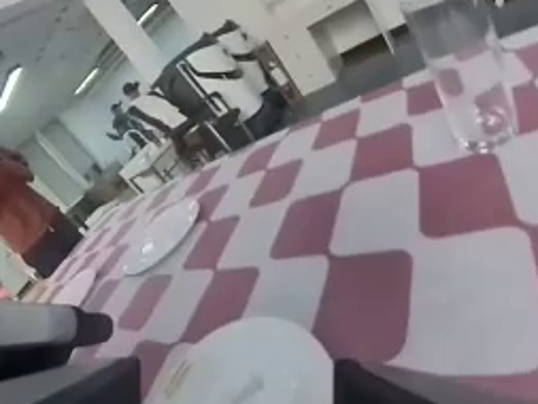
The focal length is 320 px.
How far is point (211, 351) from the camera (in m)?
0.234
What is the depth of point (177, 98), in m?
2.808
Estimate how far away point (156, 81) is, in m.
2.797
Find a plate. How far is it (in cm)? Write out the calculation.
Location: (166, 230)
Edges: (124, 273), (196, 201)
Size in pixels = sqrt((196 - 124)^2 + (273 - 201)^2) = 102 px
Real size ≈ 16.1 cm
Depth = focal length * real size / size in pixels = 320 * 16.1 / 102 = 50.5 cm
